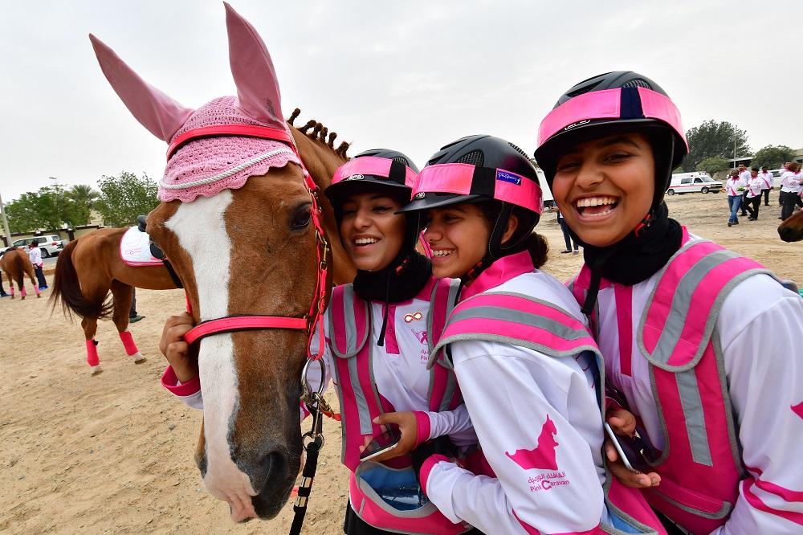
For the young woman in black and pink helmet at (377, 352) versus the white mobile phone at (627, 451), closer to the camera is the white mobile phone.
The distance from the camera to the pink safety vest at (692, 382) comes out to 72.4 cm.
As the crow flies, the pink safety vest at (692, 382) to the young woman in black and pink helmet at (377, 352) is 61.1 cm.
